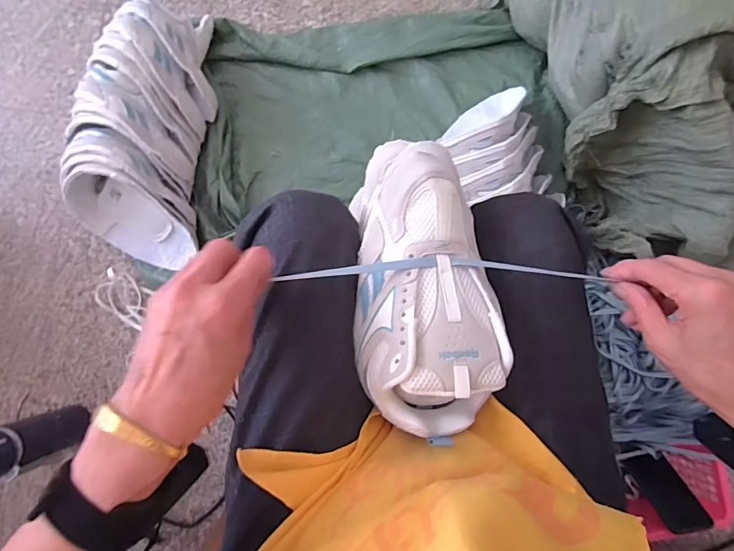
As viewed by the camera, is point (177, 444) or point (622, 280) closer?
point (177, 444)

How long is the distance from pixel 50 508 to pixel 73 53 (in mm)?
882

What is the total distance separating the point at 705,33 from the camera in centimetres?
56.8

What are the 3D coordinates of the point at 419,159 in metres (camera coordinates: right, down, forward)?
(0.043, -0.095, 0.356)

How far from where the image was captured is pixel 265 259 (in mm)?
304

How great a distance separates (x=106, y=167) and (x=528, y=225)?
2.022 feet

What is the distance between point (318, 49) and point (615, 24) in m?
0.512

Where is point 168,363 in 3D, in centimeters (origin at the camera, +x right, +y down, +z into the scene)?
(-12.1, 5.4, 26.4)

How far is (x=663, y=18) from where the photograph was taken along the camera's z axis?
59.5 centimetres

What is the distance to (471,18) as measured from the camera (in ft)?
2.919

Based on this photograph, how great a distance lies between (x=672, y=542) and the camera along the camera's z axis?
696 millimetres

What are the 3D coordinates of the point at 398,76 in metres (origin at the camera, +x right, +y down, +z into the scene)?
(0.062, -0.399, 0.868)

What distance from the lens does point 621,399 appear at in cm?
67.3

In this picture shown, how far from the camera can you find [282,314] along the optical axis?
1.168ft

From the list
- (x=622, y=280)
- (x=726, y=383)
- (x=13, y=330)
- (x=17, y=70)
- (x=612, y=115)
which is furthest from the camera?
(x=17, y=70)

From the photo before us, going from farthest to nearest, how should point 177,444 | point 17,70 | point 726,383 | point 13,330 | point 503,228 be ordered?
point 17,70 > point 13,330 > point 503,228 > point 726,383 > point 177,444

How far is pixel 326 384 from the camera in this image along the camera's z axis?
0.353m

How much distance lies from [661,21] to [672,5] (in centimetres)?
2.0

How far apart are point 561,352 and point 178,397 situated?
1.026 ft

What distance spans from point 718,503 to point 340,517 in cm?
76.5

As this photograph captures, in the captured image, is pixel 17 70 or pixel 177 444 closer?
pixel 177 444

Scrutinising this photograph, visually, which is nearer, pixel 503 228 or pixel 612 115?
pixel 503 228

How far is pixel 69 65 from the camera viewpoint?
32.01 inches
